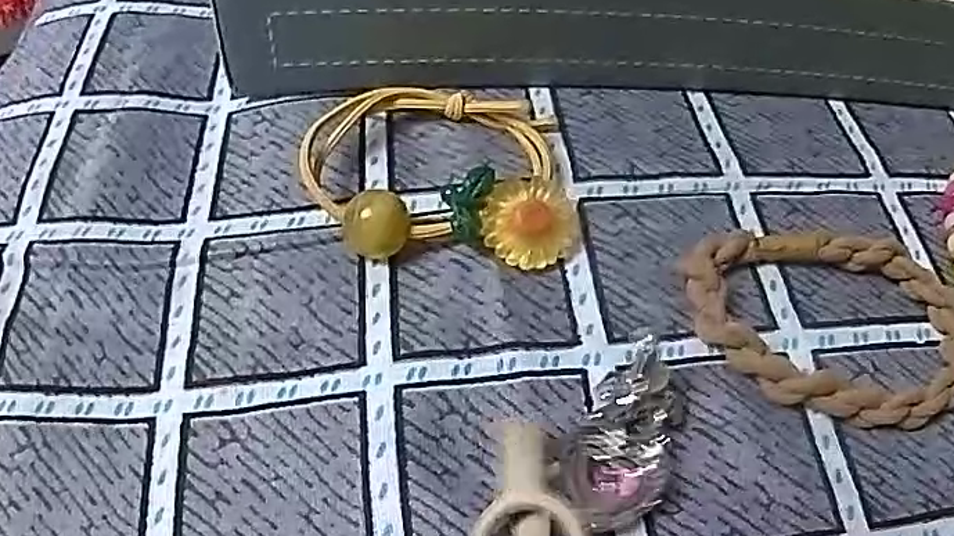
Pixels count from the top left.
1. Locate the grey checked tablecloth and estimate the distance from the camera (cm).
(137, 484), 13.5 centimetres
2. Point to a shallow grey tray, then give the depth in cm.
(663, 51), 19.5 centimetres
